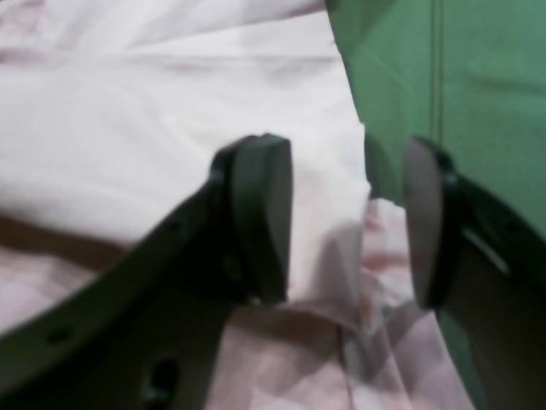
Query: What's the camera's distance to the point at [532, 140]? Report lengths in cm. Leave out the unit.
Result: 17.9
Query: i need the depth for the point at [390, 306]
Report lengths in cm. Leave out the unit.
Result: 15.6
Query: What's the z-distance of the point at [509, 98] from the camera? Report lengths in cm. Leave out the unit.
Result: 19.1
